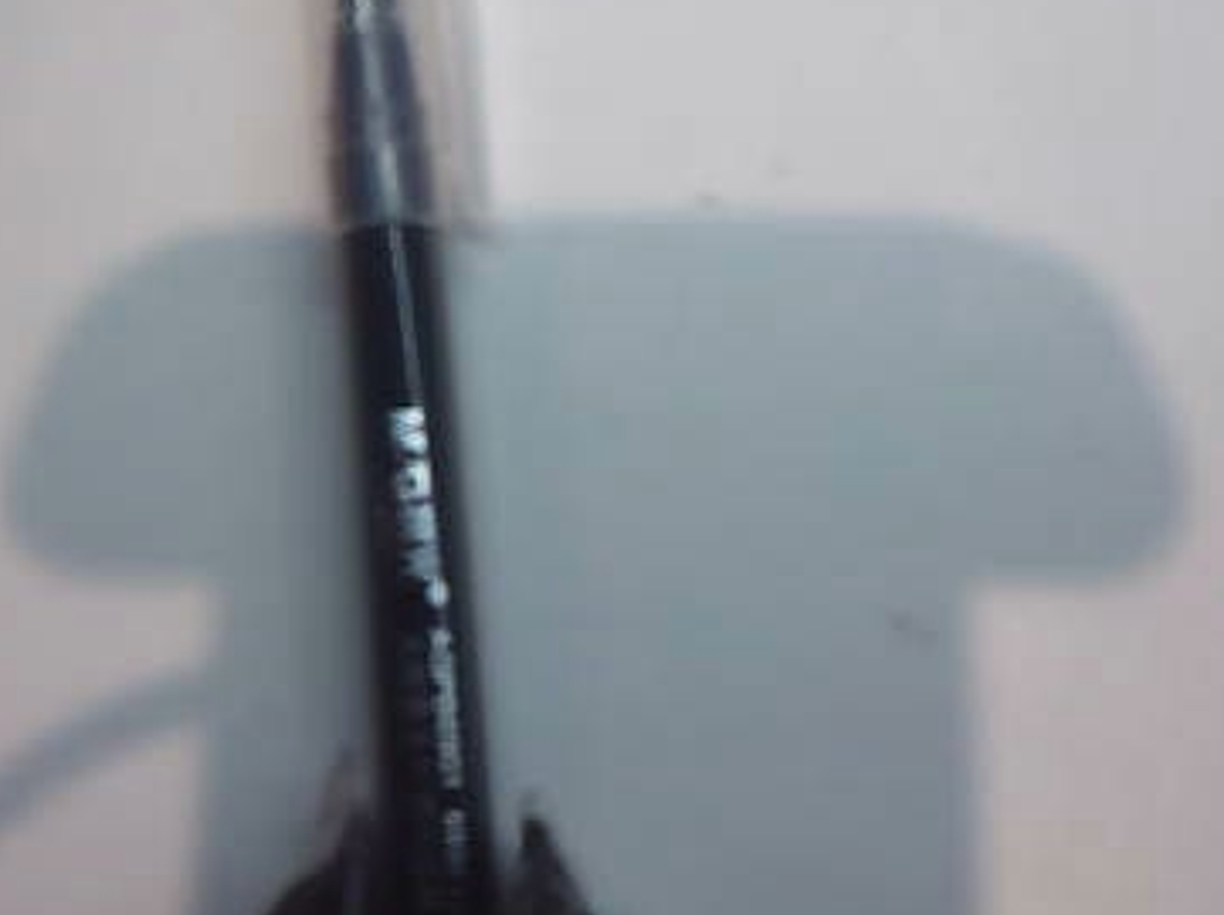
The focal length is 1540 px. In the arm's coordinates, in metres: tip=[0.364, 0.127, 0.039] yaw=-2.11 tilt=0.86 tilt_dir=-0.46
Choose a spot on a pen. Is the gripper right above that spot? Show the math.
Pen: at (401, 459)
Where the gripper would land: (456, 837)
Error right in the image ≈ -0.005 m
Error up in the image ≈ 0.025 m
Image right, in the arm's axes = (cos(yaw), sin(yaw)) = (cos(-2.11), sin(-2.11)) = (-0.513, -0.858)
Image up, in the arm's axes = (-sin(yaw), cos(yaw)) = (0.858, -0.513)
Move = error right · image right + error up · image up = -0.005 · (-0.513, -0.858) + 0.025 · (0.858, -0.513) = (0.024, -0.009) m
Target = tip + move = (0.364, 0.127) + (0.024, -0.009) = (0.388, 0.118) m
Length of the move = √(0.024² + (-0.009)²) = 0.026 m
Lined up (within 0.02 m)? 0.026 ≥ 0.02, so no
